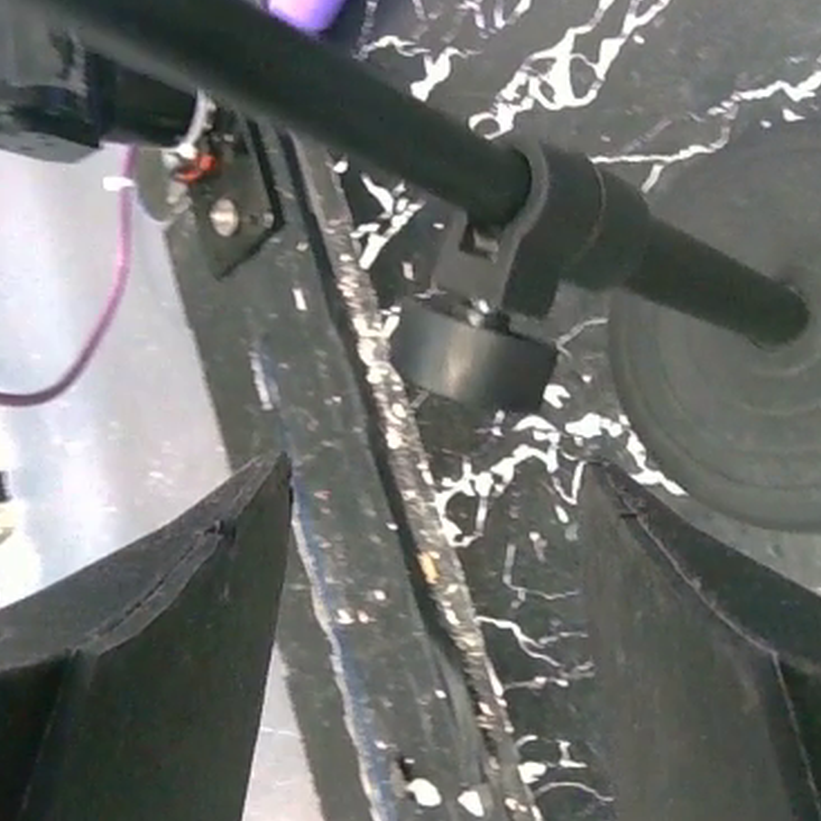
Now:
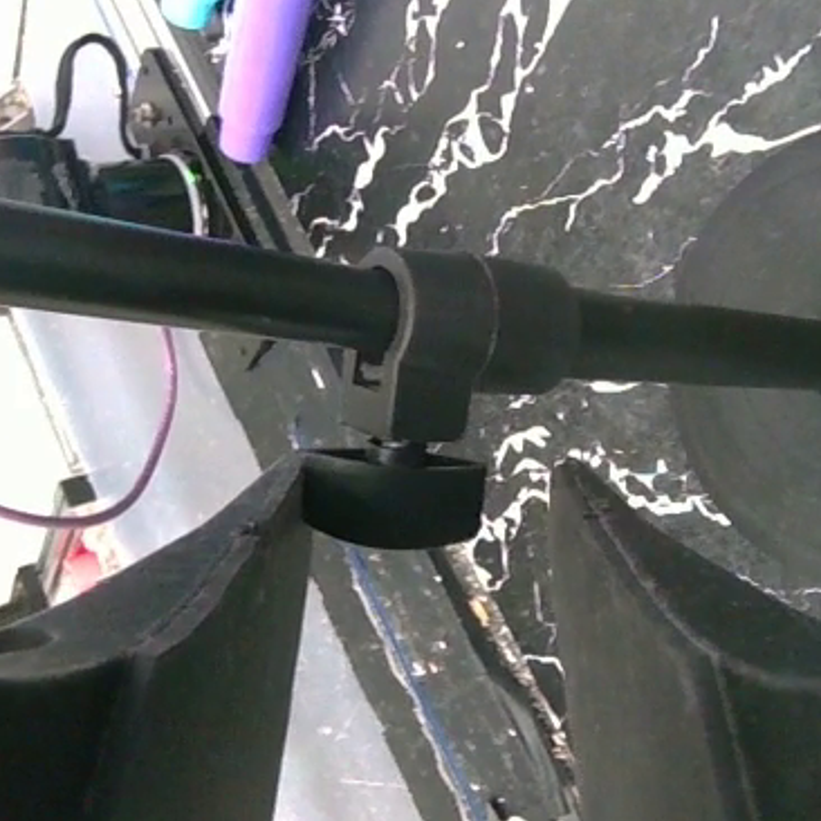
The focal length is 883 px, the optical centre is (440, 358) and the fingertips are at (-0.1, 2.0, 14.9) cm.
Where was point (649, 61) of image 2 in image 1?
[784, 36]
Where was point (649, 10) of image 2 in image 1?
out of view
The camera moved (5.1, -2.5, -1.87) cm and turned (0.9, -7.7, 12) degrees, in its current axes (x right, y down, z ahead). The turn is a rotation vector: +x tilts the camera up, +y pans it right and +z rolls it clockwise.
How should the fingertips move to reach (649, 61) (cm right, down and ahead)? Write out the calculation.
In image 1: (784, 36)
Lens distortion: small
Without the rotation = (784, 36) rotated by (-0.9, 7.7, -12) degrees = (846, -47)
Shift in x = 846 - 649 = 197 px
Pixels from centre = 846 - 440 = 406 px
Depth = (focal length × move right - pixels from centre × move ahead) / shift = (883 × 5.1 - 406 × (-1.87)) / 197 = (4503.3 - (-759.22)) / 197 = 5262.52 / 197 = 26.7 cm
Right of the camera = (x - centre x) × depth / focal length = (649 - 440) × 26.7 / 883 = 6.3 cm
Down from the camera = (y - centre y) × depth / focal length = (61 - 358) × 26.7 / 883 = -9.0 cm
Offset = (right, down, depth) - fingertips = (6.3, -9.0, 26.7) - (-0.1, 2.0, 14.9) = (6.4, -11.0, 11.8) cm
Between the fingers? no
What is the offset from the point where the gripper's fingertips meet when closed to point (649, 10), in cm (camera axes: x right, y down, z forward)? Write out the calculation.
In image 1: out of view, so can't triangulate
Depth ≈ 26.0 cm
Right of the camera ≈ 6.2 cm
Down from the camera ≈ -10.4 cm
Offset = (right, down, depth) - fingertips = (6.2, -10.4, 26.0) - (-0.1, 2.0, 14.9) = (6.3, -12.4, 11.1) cm
Between the fingers? no
